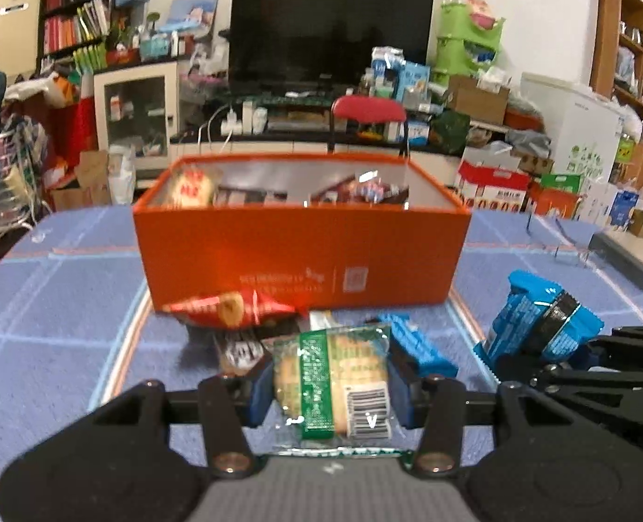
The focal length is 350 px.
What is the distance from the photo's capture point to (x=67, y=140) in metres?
1.33

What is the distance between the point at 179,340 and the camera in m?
0.27

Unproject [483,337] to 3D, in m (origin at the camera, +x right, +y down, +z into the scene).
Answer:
(0.152, 0.071, 0.296)

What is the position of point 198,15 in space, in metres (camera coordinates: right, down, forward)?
(-0.742, -1.465, 1.591)

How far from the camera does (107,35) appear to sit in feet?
4.40

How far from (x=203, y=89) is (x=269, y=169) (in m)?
1.36

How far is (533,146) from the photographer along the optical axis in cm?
148.5

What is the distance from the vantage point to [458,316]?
0.32 meters

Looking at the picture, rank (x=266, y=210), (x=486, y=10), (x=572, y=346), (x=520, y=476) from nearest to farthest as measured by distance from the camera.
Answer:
(x=520, y=476), (x=572, y=346), (x=266, y=210), (x=486, y=10)

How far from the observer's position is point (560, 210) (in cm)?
150.5

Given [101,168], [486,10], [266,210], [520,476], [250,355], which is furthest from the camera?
[486,10]

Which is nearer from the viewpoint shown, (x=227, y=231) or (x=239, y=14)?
(x=227, y=231)

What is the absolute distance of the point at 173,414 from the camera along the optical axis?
8.9cm

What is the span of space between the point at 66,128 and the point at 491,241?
72.52 inches

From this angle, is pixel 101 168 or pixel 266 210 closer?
pixel 266 210

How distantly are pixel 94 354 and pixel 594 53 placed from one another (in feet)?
10.22

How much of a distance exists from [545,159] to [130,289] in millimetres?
1906

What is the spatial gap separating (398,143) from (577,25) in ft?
6.23

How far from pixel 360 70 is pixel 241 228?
1659 mm

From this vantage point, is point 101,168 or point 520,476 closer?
point 520,476

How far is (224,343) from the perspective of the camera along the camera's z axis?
24.1 centimetres

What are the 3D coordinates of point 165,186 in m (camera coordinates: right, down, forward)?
(-0.159, -0.077, 0.326)

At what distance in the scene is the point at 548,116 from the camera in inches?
60.34
